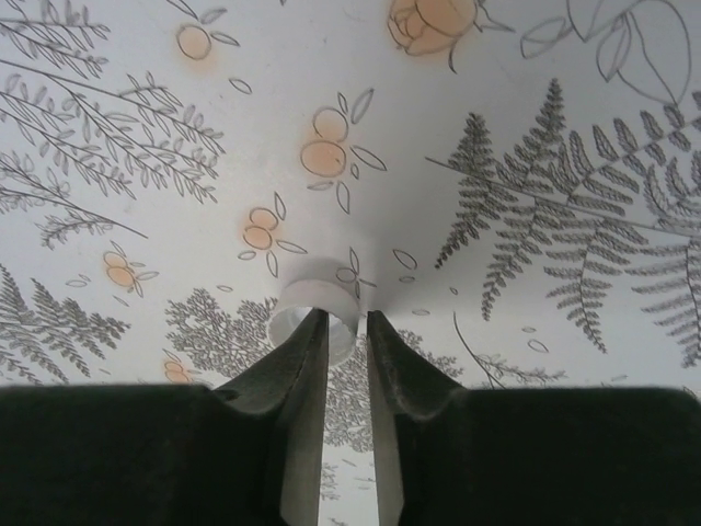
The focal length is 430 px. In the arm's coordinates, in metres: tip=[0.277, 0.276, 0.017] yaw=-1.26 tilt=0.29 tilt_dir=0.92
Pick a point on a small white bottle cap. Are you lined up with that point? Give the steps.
Small white bottle cap: pixel (308, 295)
Spot straight below the gripper: (347, 316)
Offset right in the picture: about -0.013 m
Offset up in the picture: about 0.008 m
Picture right, in the arm's axes = (cos(yaw), sin(yaw)) = (cos(-1.26), sin(-1.26)) = (0.306, -0.952)
Picture up, in the arm's axes = (-sin(yaw), cos(yaw)) = (0.952, 0.306)
Move = offset right * picture right + offset up * picture up = -0.013 * (0.306, -0.952) + 0.008 * (0.952, 0.306) = (0.004, 0.015) m
Goal = tip + move = (0.277, 0.276) + (0.004, 0.015) = (0.281, 0.291) m
Distance to move = sqrt(0.004^2 + 0.015^2) = 0.016 m
Lined up (within 0.02 m)? 0.016 < 0.02, so yes
